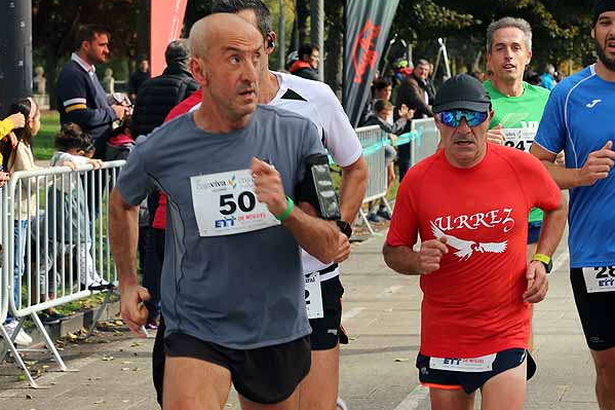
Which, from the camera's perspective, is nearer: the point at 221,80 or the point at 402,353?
the point at 221,80

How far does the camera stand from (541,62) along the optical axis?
4459cm

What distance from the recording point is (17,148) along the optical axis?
36.2 feet

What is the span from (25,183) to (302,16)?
77.3 ft

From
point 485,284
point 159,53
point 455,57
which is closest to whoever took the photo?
point 485,284

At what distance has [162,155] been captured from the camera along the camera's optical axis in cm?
520

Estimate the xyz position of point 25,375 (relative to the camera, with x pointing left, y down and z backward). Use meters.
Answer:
(1.82, 1.10, -10.40)

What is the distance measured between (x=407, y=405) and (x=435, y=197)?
3.49 m

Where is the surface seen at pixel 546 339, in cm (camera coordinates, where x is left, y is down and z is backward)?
(-173, 97, -1165)

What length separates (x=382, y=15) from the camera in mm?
20542

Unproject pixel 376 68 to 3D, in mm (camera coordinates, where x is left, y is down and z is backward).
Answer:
(-894, -1775, -21021)

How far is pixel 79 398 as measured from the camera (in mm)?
9899

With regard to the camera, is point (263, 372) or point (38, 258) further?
point (38, 258)

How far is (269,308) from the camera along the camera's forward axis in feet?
16.8

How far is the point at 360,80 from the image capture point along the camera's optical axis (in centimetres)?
2038

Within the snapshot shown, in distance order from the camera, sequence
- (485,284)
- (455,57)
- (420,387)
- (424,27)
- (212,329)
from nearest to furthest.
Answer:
(212,329) < (485,284) < (420,387) < (424,27) < (455,57)

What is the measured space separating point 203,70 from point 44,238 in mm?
6012

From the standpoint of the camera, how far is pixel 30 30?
13.0 m

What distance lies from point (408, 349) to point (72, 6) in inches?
1852

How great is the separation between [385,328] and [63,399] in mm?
3366

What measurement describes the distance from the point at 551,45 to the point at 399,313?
27775 millimetres

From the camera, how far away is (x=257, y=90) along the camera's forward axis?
16.9ft
